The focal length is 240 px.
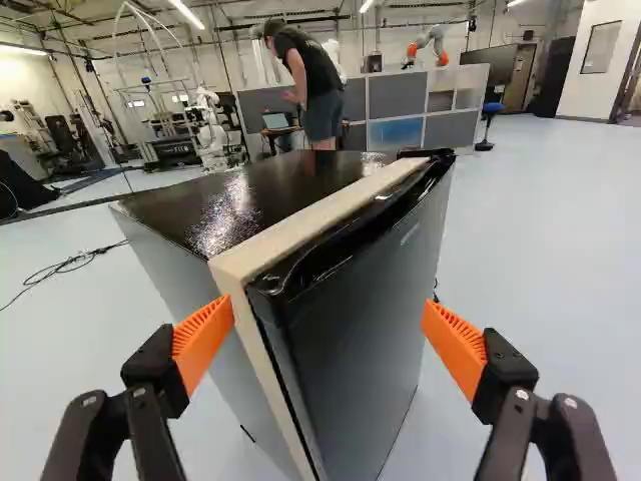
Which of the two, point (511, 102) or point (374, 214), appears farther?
point (511, 102)

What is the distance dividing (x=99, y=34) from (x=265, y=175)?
739.1cm

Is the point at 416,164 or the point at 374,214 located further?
the point at 416,164

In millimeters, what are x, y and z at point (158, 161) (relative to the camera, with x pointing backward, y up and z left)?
(-4889, 1870, 3588)

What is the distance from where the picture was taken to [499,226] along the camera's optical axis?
1841 millimetres

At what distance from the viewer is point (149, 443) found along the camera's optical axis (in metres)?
0.083

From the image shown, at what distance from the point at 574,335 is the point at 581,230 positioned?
45.59 inches

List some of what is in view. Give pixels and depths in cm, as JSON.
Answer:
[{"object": "pale strip", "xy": [301, 222], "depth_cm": 25.4}]

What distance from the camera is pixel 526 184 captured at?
8.370 ft

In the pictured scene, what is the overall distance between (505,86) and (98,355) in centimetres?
970.7

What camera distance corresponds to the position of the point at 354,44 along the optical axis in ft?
20.759

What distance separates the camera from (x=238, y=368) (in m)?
0.334

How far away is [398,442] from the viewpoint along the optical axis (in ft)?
2.358

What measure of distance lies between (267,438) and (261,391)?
0.302m

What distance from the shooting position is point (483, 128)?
14.630ft

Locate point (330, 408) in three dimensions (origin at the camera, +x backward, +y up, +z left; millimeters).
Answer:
(-285, -187, 2)

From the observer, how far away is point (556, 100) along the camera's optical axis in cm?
628.3

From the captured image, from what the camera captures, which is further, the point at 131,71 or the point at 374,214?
the point at 131,71
